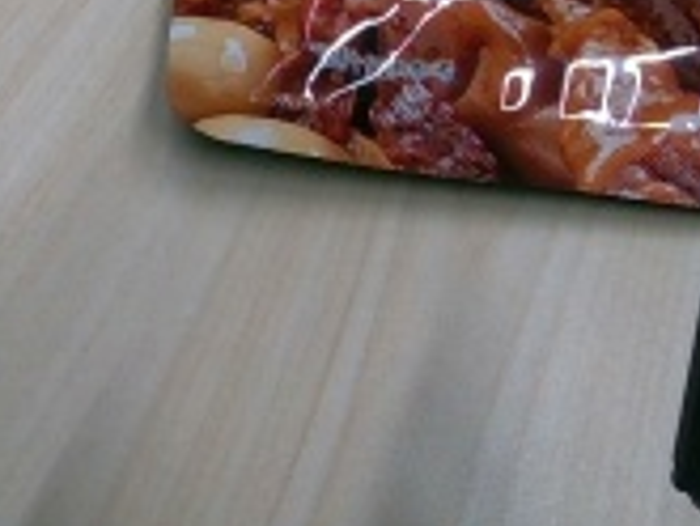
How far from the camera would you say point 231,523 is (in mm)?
123

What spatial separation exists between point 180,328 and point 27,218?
1.17 inches

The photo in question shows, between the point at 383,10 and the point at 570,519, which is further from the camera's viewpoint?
the point at 383,10

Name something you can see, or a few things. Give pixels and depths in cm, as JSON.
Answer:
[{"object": "pouch", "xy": [617, 23], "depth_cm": 17.3}]

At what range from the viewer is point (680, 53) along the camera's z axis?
174 millimetres

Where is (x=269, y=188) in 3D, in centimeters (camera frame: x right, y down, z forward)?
(-1.4, -1.2, 15.2)

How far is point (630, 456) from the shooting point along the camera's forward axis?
0.143 m

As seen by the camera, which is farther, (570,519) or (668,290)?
(668,290)

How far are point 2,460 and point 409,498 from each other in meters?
0.057

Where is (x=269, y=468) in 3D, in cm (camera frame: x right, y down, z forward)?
(-1.2, 2.9, 12.8)

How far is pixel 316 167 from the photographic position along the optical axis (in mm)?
156

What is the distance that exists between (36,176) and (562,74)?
0.298ft

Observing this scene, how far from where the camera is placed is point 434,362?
14.3 cm

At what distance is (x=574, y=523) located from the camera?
0.446ft

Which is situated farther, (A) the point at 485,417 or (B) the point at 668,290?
(B) the point at 668,290

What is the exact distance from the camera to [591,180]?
16.2 cm

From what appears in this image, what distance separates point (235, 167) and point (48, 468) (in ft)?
0.191

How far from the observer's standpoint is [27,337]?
0.129 meters
